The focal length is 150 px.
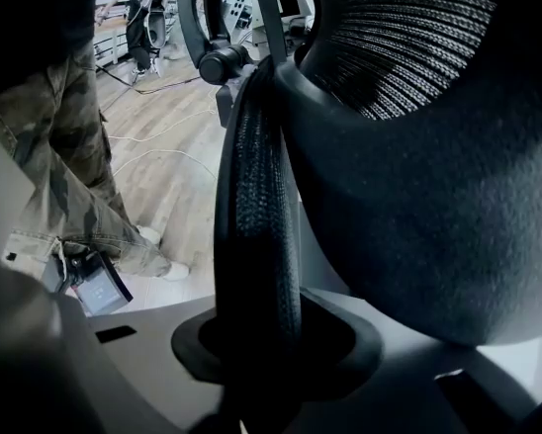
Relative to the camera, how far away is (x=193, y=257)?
0.825m

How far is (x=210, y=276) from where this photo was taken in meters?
0.827

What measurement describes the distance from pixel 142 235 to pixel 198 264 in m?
0.375

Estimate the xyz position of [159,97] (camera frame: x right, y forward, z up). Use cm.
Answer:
(-124.7, 115.3, 130.4)

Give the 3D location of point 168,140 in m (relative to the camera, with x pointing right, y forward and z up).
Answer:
(-0.856, 1.024, 0.623)

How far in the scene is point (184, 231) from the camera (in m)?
0.854

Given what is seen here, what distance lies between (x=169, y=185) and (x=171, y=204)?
0.147 metres

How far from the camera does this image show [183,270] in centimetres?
74.6

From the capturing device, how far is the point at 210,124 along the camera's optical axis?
1271mm

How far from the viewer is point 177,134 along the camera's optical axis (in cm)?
107.6

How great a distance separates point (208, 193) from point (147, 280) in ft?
2.194

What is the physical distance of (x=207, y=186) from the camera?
1.030 metres

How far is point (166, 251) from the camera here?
76.9 cm

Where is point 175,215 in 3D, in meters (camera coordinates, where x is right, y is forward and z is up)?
(-0.606, 0.864, 0.009)

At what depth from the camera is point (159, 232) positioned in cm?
78.8

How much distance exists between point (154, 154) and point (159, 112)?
0.605 m

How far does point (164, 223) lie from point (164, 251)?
0.170 meters

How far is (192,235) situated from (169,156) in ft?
2.156

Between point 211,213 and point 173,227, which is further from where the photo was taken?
point 211,213
